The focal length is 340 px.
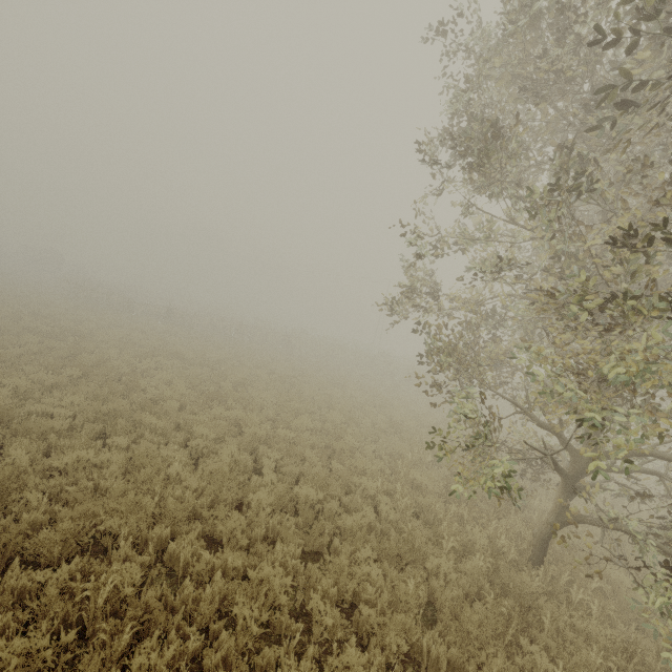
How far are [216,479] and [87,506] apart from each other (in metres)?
2.15

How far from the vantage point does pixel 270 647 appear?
14.2ft

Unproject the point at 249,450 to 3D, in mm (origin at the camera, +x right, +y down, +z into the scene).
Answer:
(-2373, 3149, 9203)

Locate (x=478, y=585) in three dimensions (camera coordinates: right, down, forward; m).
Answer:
(2.60, 4.55, 6.14)

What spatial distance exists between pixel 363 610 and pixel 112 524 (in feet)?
13.2

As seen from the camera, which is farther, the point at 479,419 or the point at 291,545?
the point at 291,545

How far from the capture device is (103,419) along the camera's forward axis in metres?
8.73

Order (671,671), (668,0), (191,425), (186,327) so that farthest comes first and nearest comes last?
(186,327), (191,425), (671,671), (668,0)

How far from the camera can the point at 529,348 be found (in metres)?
5.40

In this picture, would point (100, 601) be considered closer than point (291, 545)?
Yes

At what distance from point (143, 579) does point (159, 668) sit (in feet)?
5.45

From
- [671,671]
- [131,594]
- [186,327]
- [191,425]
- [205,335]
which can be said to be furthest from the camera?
[186,327]

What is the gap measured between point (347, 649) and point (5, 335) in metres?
15.7

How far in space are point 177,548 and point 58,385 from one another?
7.70 metres

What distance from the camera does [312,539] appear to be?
6238 mm

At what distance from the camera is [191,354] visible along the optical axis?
16.7 m

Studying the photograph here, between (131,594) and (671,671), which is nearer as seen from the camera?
(131,594)

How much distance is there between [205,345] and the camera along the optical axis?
21.4 m

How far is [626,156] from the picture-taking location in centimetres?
461

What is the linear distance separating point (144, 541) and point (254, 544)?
1.78 m

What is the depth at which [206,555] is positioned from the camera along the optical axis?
202 inches

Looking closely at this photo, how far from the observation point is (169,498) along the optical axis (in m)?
6.20
